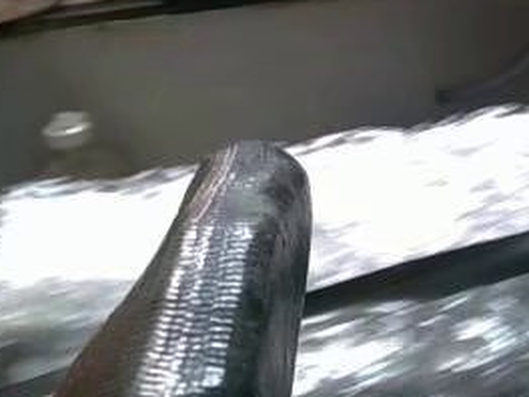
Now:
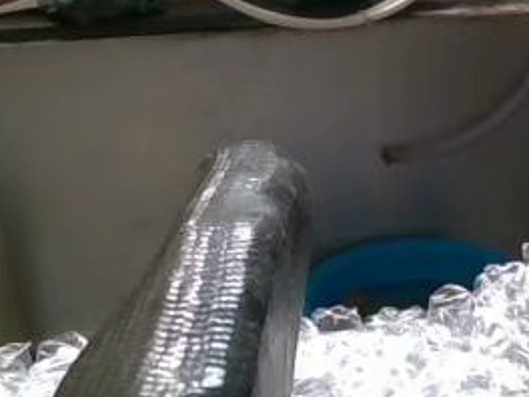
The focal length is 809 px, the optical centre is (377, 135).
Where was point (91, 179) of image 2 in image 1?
[198, 129]
